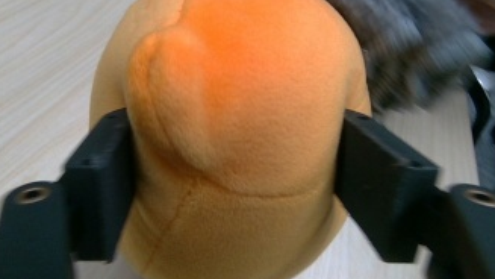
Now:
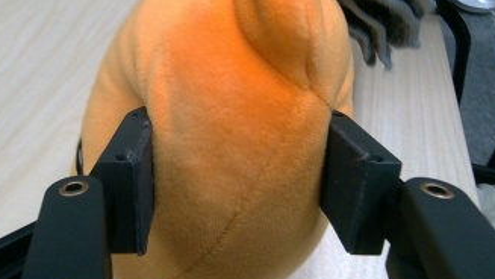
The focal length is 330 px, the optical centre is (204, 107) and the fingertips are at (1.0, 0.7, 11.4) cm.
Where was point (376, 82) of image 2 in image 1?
[405, 122]
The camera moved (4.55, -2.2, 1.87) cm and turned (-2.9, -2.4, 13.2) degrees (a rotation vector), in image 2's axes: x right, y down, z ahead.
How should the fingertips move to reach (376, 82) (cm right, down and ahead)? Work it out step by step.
Same point in image 1: (405, 122)
Lens distortion: small
With the camera's turn undone = (405, 122) rotated by (2.9, 2.4, -13.2) degrees = (421, 56)
Shift in x = 421 - 376 = 45 px
Pixels from centre = 421 - 204 = 217 px
Depth = (focal length · move right - pixels from centre · move ahead) / shift = (330 · 4.55 - 217 · 1.87) / 45 = (1501.5 - 405.79) / 45 = 1095.71 / 45 = 24.3 cm
Right of the camera = (x - centre x) · depth / focal length = (376 - 204) · 24.3 / 330 = 12.7 cm
Down from the camera = (y - centre y) · depth / focal length = (82 - 107) · 24.3 / 330 = -1.8 cm
Offset = (right, down, depth) - fingertips = (12.7, -1.8, 24.3) - (1.0, 0.7, 11.4) = (11.7, -2.5, 12.9) cm
Between the fingers? no
